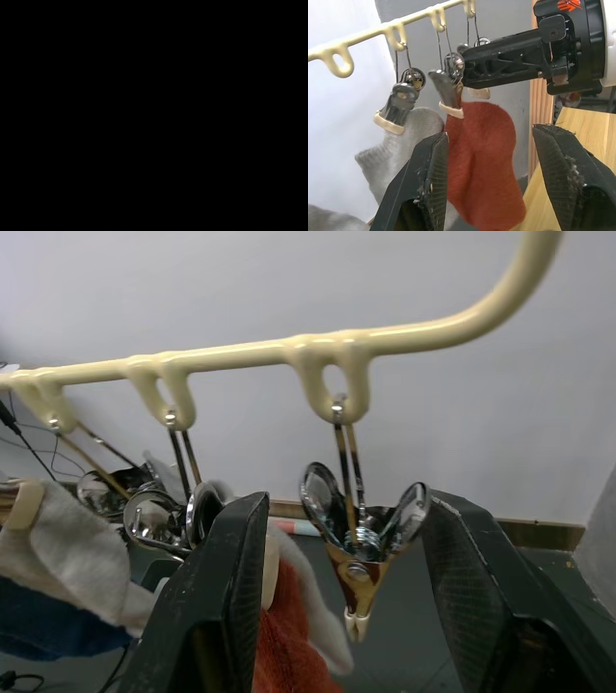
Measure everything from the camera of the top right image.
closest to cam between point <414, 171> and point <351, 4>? point <414, 171>
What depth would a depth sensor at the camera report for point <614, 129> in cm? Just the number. 43.1
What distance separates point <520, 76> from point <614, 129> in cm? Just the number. 38.8
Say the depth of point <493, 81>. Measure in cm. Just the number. 15.4
